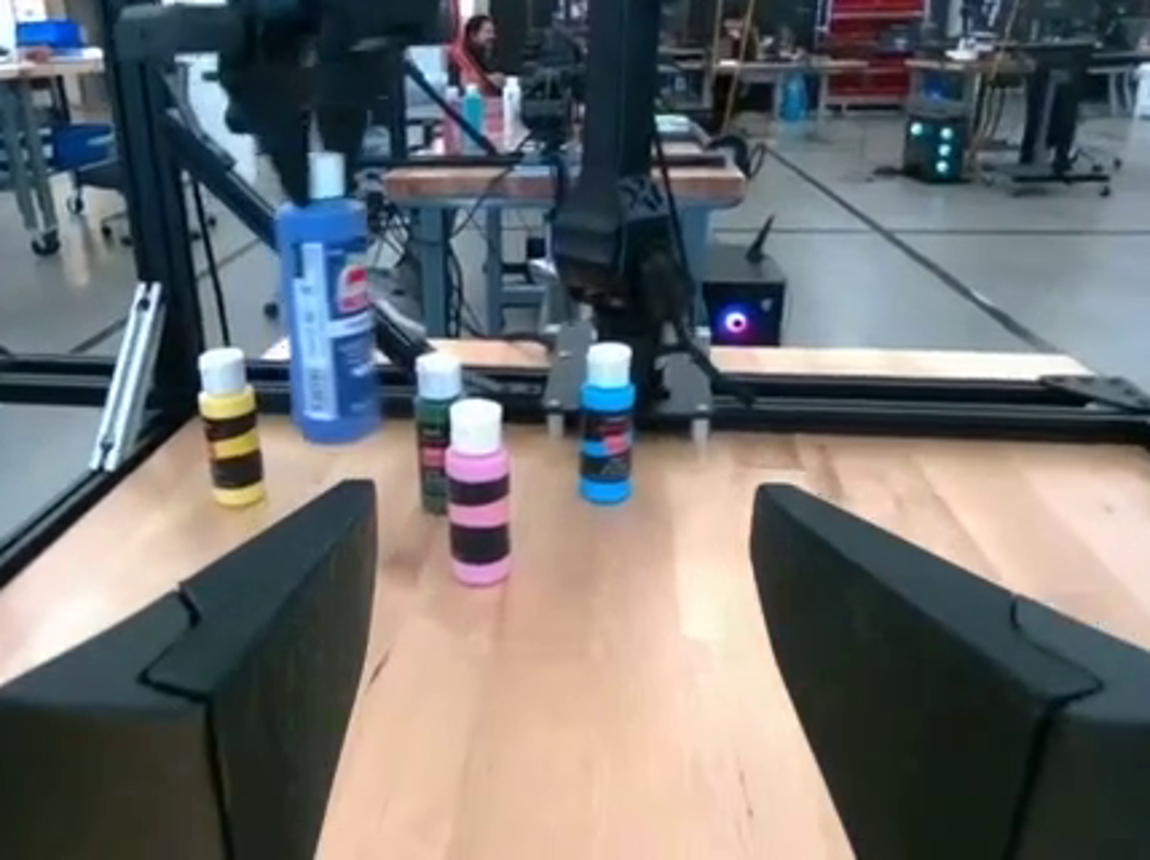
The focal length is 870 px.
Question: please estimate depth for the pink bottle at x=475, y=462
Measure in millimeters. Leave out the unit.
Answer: 453

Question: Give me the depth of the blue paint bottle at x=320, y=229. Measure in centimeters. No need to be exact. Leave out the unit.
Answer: 46

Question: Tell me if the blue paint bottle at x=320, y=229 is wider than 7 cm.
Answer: No

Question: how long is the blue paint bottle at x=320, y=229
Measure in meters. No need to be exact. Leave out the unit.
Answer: 0.16

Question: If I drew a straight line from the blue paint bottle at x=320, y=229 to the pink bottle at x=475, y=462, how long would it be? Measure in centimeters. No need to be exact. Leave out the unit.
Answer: 15

